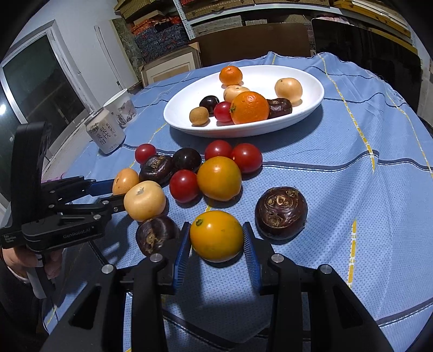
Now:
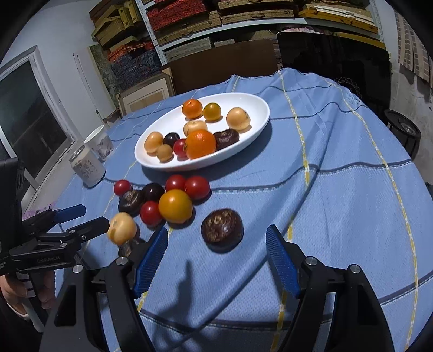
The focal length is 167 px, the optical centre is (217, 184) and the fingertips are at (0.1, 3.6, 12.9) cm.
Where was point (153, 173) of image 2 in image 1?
[186, 138]
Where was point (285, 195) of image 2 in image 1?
[353, 180]
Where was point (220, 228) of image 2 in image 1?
[285, 212]
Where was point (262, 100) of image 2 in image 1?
[312, 76]
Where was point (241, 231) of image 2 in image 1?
[305, 218]
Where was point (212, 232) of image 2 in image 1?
[274, 215]
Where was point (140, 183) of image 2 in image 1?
[168, 150]
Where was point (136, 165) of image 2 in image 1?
[163, 130]
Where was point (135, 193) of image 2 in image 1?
[162, 159]
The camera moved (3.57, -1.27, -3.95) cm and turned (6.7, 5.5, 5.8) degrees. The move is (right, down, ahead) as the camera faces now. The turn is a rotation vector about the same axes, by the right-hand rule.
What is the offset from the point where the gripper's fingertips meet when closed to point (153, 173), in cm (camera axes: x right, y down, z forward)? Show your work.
Match in image 1: (186, 138)
Lens distortion: too large to triangulate
Estimated depth ≈ 26.8 cm
Right of the camera ≈ -10.8 cm
Down from the camera ≈ -1.9 cm
Offset = (right, down, depth) − fingertips = (-10.8, -1.9, 26.8) − (0.1, 3.6, 12.9) = (-10.9, -5.5, 13.9) cm
If I closed now, would that point be between the fingertips? no
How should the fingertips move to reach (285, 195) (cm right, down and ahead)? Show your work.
Match in image 1: (353, 180)
Lens distortion: too large to triangulate
Estimated depth ≈ 15.8 cm
Right of the camera ≈ 6.9 cm
Down from the camera ≈ 1.1 cm
Offset = (right, down, depth) − fingertips = (6.9, 1.1, 15.8) − (0.1, 3.6, 12.9) = (6.8, -2.5, 2.9) cm
If I closed now, would that point be between the fingertips? no
